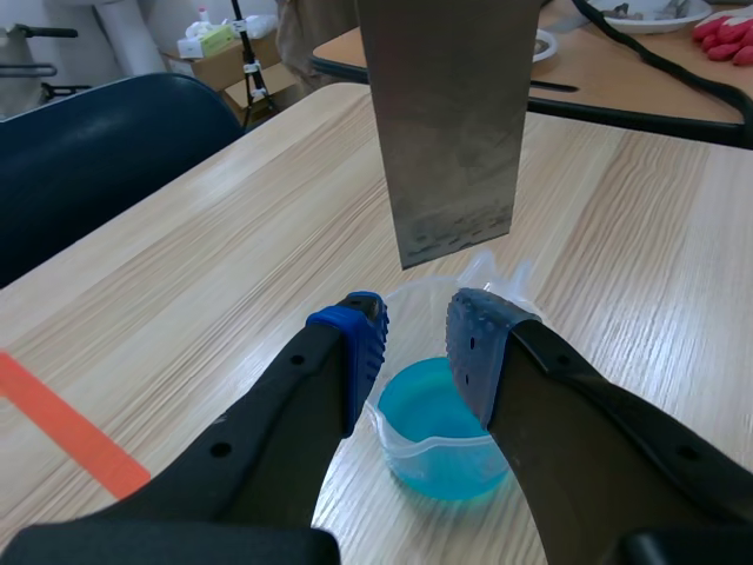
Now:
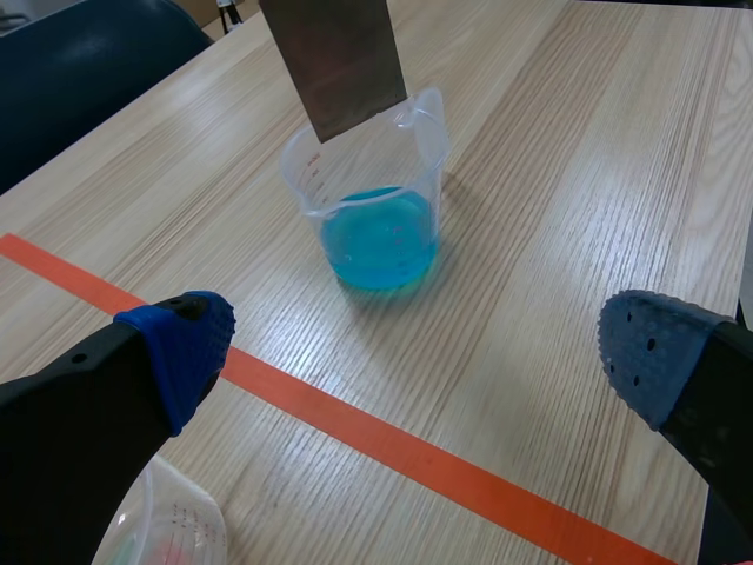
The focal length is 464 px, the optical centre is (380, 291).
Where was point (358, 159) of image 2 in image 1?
[428, 328]
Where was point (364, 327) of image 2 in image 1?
[429, 548]
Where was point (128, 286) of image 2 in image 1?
[130, 446]
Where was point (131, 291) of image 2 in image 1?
[133, 454]
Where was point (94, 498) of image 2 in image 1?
on the gripper
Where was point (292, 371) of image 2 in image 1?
out of view
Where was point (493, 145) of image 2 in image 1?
[566, 299]
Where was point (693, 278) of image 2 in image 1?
out of view
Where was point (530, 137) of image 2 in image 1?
[607, 293]
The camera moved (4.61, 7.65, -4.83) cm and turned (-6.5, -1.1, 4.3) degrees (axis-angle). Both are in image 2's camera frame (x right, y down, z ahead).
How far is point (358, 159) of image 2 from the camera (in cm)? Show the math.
Same point in image 1: (428, 328)
Lens distortion: small
With the camera's turn undone = (428, 328) rotated by (6.5, 1.1, -4.3) degrees = (438, 271)
Disparity in y = 271 - 159 = 112 px
Pixels from centre = 271 - 291 = -20 px
Depth = (focal length × move down - pixels from centre × move ahead) / disparity = (464 × 7.65 - (-20) × (-4.83)) / 112 = (3549.6 - 96.6) / 112 = 3453 / 112 = 30.8 cm
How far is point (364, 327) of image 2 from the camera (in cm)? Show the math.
Same point in image 1: (429, 548)
Lens distortion: small
With the camera's turn undone = (429, 548) rotated by (6.5, 1.1, -4.3) degrees = (451, 479)
Disparity in y = 479 - 327 = 152 px
Pixels from centre = 479 - 291 = 188 px
Depth = (focal length × move down - pixels from centre × move ahead) / disparity = (464 × 7.65 - 188 × (-4.83)) / 152 = (3549.6 - (-908.04)) / 152 = 4457.64 / 152 = 29.3 cm
